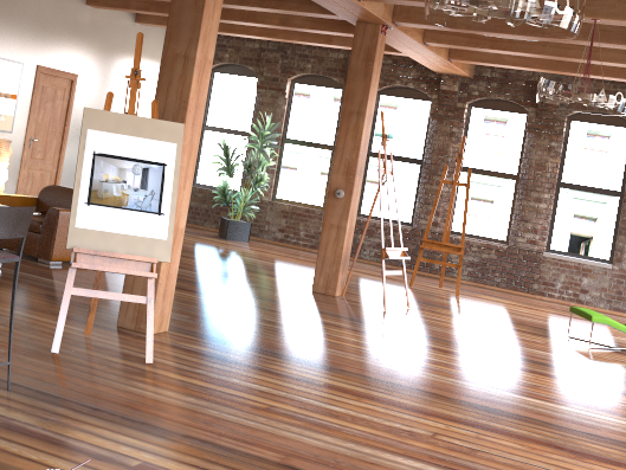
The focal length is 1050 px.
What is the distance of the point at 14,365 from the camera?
19.9 feet

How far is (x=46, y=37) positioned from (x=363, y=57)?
15.6ft

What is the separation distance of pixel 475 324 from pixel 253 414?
6.01 meters

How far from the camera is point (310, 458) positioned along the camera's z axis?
5371 millimetres

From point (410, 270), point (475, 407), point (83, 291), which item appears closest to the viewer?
point (83, 291)

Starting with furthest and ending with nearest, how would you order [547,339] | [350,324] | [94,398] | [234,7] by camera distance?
[234,7], [547,339], [350,324], [94,398]

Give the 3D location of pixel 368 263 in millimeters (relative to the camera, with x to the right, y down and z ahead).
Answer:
(858, 433, 16738)

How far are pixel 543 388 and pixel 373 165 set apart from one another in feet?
28.5

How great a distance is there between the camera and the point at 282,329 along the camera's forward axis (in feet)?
29.7

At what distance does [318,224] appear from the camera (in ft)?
55.9

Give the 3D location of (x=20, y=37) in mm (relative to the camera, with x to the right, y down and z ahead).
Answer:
(-3826, -2580, 13309)

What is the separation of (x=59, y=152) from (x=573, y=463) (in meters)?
10.1

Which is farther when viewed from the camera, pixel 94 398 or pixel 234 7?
pixel 234 7

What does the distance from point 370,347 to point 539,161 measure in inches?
305

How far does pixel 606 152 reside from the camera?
1578 centimetres

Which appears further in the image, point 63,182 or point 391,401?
point 63,182

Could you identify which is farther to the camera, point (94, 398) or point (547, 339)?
point (547, 339)

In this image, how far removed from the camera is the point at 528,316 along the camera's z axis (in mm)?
13359

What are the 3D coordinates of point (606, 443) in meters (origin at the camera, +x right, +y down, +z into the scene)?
(1.84, 1.30, 7.03)

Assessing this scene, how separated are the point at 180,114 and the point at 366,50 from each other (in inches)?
179

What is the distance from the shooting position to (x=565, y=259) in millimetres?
15817

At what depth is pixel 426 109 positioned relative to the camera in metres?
16.6

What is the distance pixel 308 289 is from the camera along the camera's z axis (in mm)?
12101
